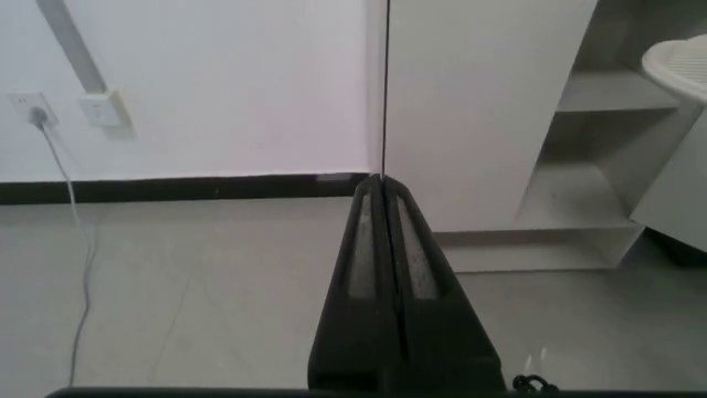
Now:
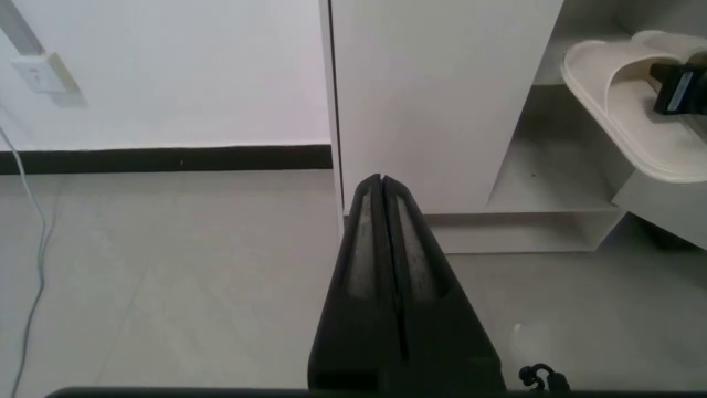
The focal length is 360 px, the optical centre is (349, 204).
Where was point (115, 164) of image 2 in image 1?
[157, 192]
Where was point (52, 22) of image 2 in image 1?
[118, 65]
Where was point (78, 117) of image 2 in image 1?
[128, 148]
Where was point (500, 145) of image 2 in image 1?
[529, 165]
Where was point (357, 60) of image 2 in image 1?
[407, 91]
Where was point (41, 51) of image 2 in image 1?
[104, 89]
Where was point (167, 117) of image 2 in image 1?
[210, 148]
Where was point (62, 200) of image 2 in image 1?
[106, 226]
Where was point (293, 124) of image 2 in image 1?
[326, 153]
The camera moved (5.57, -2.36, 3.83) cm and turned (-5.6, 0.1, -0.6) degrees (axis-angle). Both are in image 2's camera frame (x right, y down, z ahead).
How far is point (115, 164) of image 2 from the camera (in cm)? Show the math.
Same point in image 1: (157, 192)
Lens distortion: small
With the camera's turn undone = (157, 192) rotated by (5.6, -0.1, 0.6) degrees = (155, 154)
Parallax in x = 155 - 115 = 40 px
Pixels from centre = 155 - 349 = -194 px
Depth = (focal length * move right - pixels from centre * move ahead) / parallax = (360 * 5.57 - (-194) * 3.83) / 40 = (2005.2 - (-743.02)) / 40 = 2748.22 / 40 = 68.7 cm
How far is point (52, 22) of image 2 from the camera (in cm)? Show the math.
Same point in image 1: (118, 65)
Lens distortion: small
With the camera's turn undone = (118, 65) rotated by (5.6, -0.1, 0.6) degrees = (108, 20)
Parallax in x = 108 - 52 = 56 px
Pixels from centre = 108 - 349 = -241 px
Depth = (focal length * move right - pixels from centre * move ahead) / parallax = (360 * 5.57 - (-241) * 3.83) / 56 = (2005.2 - (-923.03)) / 56 = 2928.23 / 56 = 52.3 cm
